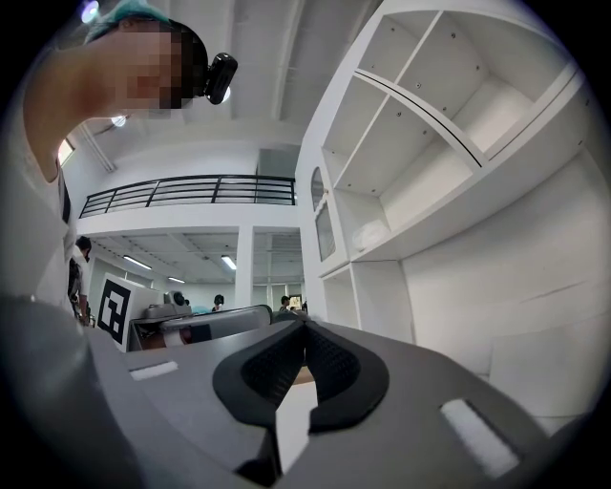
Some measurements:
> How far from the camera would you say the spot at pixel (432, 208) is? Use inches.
7.9 inches.
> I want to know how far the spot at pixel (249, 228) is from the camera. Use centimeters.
218.1 centimeters.
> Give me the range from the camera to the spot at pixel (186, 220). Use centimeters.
200.9 centimeters.
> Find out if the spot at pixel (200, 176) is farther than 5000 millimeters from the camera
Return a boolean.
False
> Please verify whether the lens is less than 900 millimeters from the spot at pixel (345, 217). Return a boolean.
True
